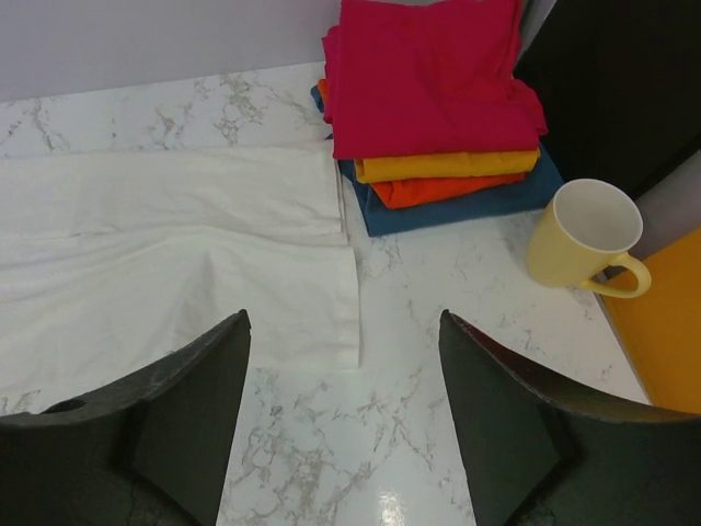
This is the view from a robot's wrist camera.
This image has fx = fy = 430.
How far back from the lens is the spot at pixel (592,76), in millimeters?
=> approx. 454 mm
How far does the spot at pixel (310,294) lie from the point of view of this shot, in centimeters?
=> approx. 45.4 cm
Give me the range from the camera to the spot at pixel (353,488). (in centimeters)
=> approx. 37.3 cm
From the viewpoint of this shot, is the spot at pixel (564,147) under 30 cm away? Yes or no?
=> no
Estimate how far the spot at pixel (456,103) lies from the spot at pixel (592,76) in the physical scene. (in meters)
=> approx. 0.150 m
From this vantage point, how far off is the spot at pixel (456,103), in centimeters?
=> approx. 45.2 cm
